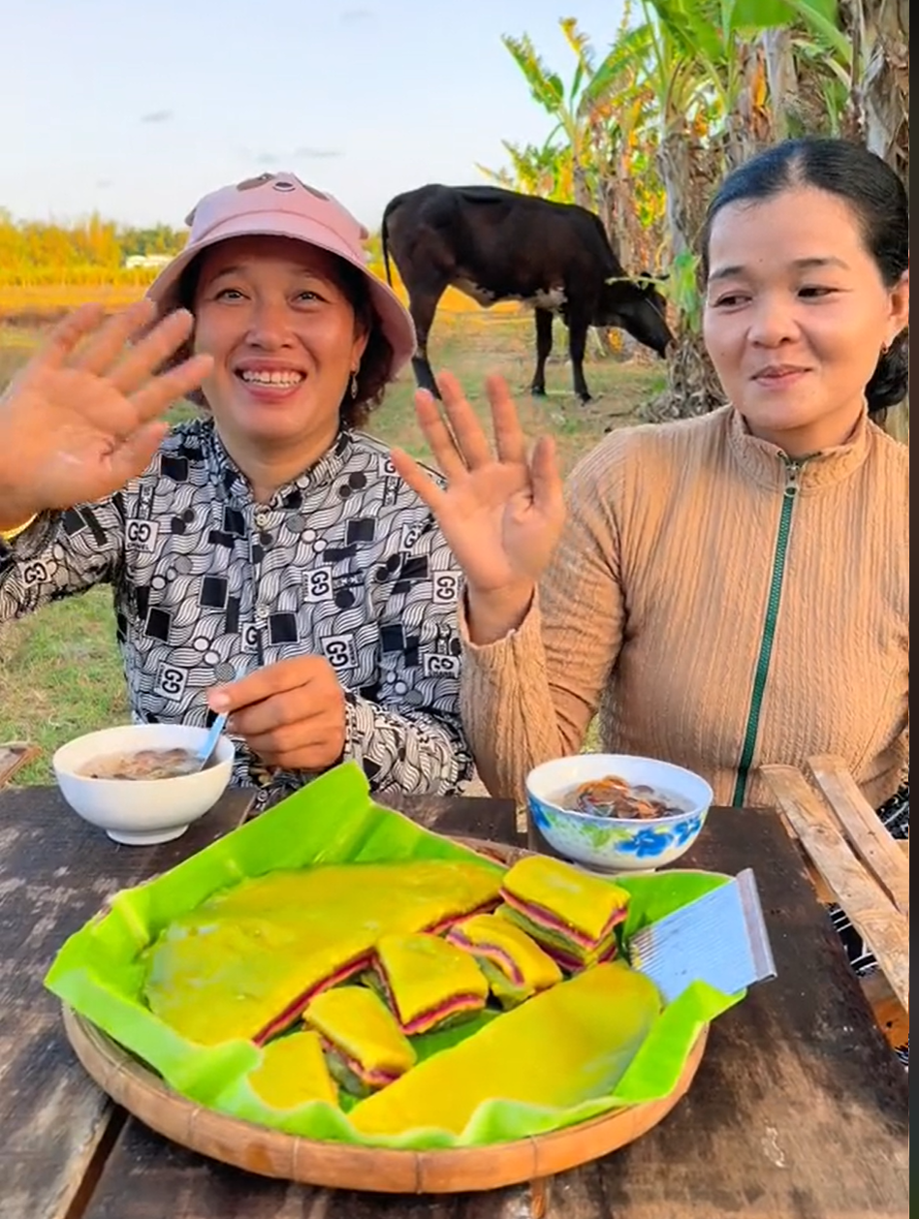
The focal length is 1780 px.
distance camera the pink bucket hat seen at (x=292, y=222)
189.2 cm
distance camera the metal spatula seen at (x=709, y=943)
129.1 cm
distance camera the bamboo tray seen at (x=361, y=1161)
108.8 cm
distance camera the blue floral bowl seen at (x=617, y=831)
144.7 cm
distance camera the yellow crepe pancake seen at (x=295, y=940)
128.3 cm
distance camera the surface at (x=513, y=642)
169.8 cm
